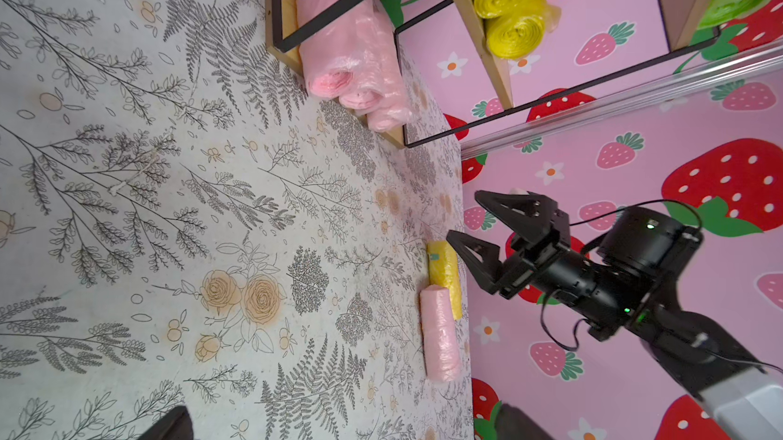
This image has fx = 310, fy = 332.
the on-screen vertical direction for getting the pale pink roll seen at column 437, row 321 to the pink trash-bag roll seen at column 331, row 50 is up
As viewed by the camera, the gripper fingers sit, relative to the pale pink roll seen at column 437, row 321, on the left.
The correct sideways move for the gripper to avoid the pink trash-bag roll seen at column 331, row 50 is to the right.
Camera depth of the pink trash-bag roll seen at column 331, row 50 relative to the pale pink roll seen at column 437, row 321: closer.
